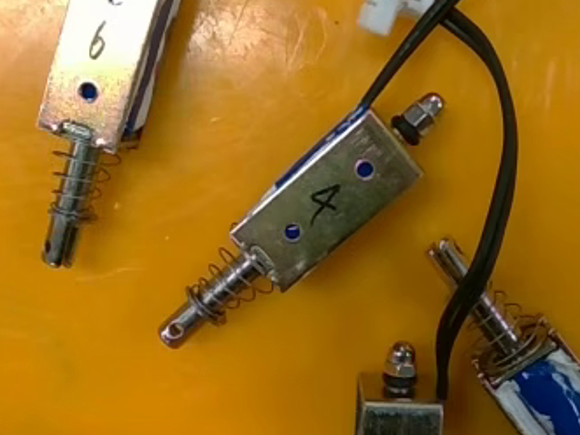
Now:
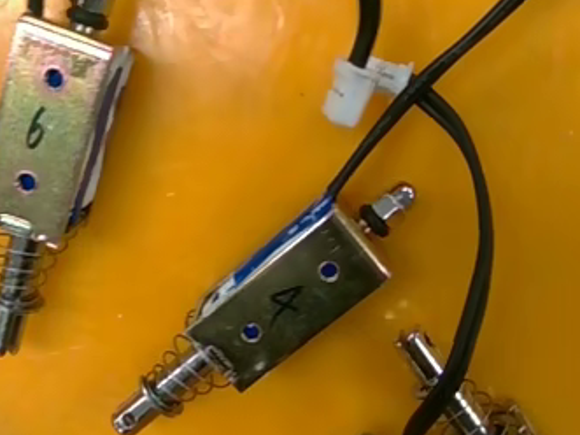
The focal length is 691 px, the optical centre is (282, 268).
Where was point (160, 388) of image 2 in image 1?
[205, 298]
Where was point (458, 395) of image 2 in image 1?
[487, 300]
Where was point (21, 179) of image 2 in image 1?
[83, 88]
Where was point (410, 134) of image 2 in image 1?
[437, 52]
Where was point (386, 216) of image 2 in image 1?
[416, 123]
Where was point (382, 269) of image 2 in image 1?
[415, 167]
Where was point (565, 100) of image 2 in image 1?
[579, 23]
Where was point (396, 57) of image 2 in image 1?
out of view
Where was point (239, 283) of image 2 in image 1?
[280, 187]
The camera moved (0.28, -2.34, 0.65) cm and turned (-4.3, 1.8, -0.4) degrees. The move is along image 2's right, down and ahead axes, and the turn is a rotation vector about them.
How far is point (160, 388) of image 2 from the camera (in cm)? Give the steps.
Match in image 1: (205, 298)
Lens distortion: small
With the camera's turn undone = (205, 298) rotated by (4.3, -1.8, 0.4) degrees = (183, 246)
Disparity in y = 246 - 388 = -142 px
Pixels from centre = 246 - 268 = -22 px
Depth = (focal length · move down - pixels from centre · move ahead) / disparity = (691 · (-2.34) - (-22) · 0.65) / (-142) = (-1616.94 - (-14.3)) / (-142) = -1602.64 / (-142) = 11.3 cm
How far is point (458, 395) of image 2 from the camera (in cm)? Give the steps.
Match in image 1: (487, 300)
Lens distortion: small
With the camera's turn undone = (487, 300) rotated by (4.3, -1.8, 0.4) degrees = (463, 249)
Disparity in y = 249 - 395 = -146 px
Pixels from centre = 249 - 268 = -19 px
Depth = (focal length · move down - pixels from centre · move ahead) / disparity = (691 · (-2.34) - (-19) · 0.65) / (-146) = (-1616.94 - (-12.35)) / (-146) = -1604.59 / (-146) = 11.0 cm
